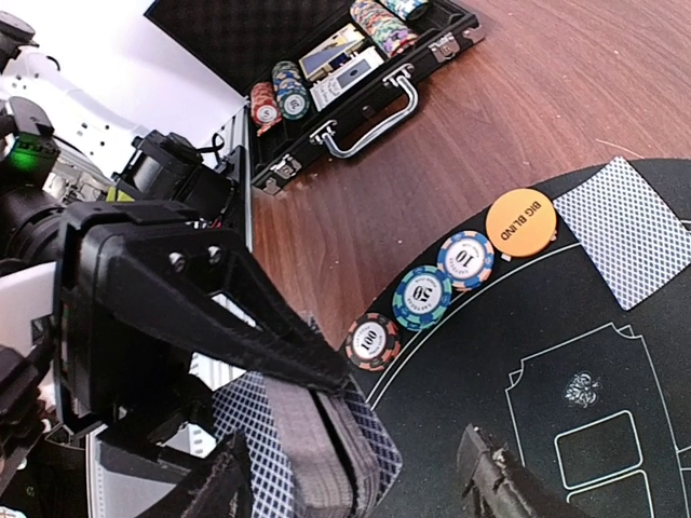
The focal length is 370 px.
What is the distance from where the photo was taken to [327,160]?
37.8 centimetres

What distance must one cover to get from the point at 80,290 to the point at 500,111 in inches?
11.87

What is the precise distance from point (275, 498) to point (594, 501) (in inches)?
6.70

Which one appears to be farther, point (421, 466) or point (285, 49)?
point (285, 49)

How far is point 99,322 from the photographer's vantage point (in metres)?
0.097

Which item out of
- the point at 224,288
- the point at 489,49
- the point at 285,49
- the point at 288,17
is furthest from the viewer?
the point at 285,49

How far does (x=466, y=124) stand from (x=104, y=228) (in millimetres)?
277

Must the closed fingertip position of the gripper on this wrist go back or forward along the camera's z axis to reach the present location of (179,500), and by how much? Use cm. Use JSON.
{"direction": "back", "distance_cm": 3.5}

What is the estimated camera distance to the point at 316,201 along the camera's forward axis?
36.1cm

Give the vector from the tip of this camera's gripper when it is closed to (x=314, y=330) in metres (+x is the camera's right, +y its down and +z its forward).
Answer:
(-0.014, -0.029, 0.031)

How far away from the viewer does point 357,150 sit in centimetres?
34.4

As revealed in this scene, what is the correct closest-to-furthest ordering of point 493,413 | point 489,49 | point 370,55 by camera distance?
point 493,413
point 489,49
point 370,55

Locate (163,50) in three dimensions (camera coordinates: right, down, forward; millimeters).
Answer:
(-279, -308, 437)

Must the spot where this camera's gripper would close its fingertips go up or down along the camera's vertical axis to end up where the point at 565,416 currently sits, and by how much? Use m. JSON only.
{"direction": "down", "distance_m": 0.034}

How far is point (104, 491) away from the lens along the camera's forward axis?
438mm

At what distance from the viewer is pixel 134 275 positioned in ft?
0.291

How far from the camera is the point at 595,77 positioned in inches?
8.77

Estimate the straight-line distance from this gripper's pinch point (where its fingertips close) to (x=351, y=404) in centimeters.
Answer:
1.5

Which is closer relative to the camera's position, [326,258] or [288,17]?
[326,258]

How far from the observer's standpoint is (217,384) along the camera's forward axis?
34.5cm

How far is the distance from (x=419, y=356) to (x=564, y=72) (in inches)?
10.05

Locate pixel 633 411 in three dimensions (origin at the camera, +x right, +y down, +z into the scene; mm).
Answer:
(151, 83, 143)

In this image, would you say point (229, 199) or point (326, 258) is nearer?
point (326, 258)

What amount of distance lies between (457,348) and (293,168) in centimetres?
25.9

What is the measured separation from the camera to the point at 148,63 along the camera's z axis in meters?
0.444

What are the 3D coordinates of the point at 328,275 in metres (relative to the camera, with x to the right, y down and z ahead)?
(-0.019, 0.016, 0.315)

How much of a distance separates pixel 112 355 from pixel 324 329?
199mm
